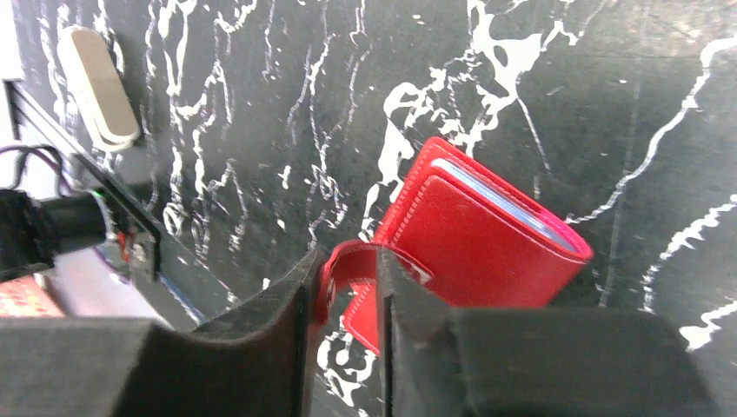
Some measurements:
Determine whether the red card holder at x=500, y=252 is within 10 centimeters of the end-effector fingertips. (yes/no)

yes

